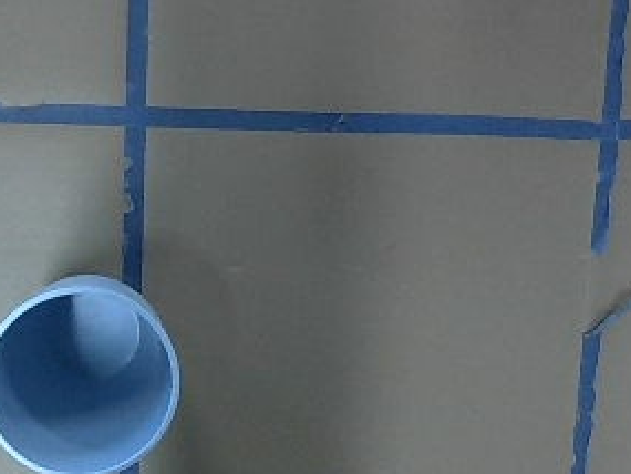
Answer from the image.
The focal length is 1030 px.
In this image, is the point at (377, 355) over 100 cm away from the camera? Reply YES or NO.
NO

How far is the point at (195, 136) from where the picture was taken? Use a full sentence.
The range from the camera to the point at (195, 136) is 50.3 cm.

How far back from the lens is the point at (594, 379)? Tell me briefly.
The depth at the point at (594, 379) is 55.4 cm.

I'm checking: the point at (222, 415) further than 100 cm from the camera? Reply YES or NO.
NO

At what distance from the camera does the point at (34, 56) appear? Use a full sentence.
In this image, the depth of the point at (34, 56) is roughly 48.5 cm.

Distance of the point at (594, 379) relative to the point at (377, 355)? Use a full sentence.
In the real scene, the point at (377, 355) and the point at (594, 379) are separated by 11.9 cm, point to point.

